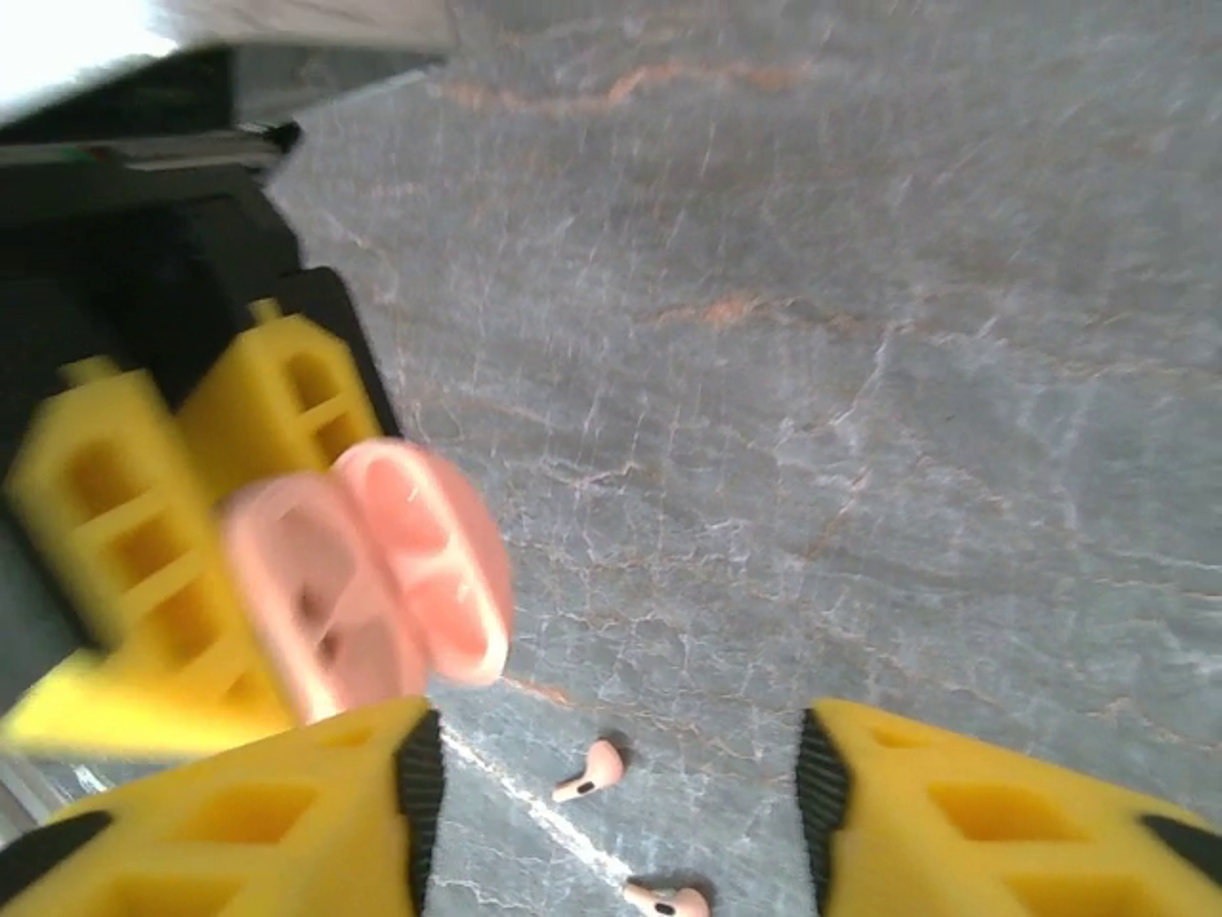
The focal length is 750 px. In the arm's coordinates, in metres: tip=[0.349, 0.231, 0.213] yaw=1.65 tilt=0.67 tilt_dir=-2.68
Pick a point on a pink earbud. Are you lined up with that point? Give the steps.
Pink earbud: pixel (604, 765)
Where the gripper would land, going straight down: (771, 625)
Gap right in the image ≈ -0.063 m
Gap up in the image ≈ -0.052 m
Image right, in the arm's axes = (cos(yaw), sin(yaw)) = (cos(1.65), sin(1.65)) = (-0.079, 0.997)
Image up, in the arm's axes = (-sin(yaw), cos(yaw)) = (-0.997, -0.079)
Move = gap right · image right + gap up · image up = -0.063 · (-0.079, 0.997) + (-0.052) · (-0.997, -0.079) = (0.057, -0.059) m
New position = tip + move = (0.349, 0.231) + (0.057, -0.059) = (0.406, 0.172) m
Distance to move = √(0.057² + (-0.059)²) = 0.082 m
Lined up (within 0.02 m)? 0.082 ≥ 0.02, so no
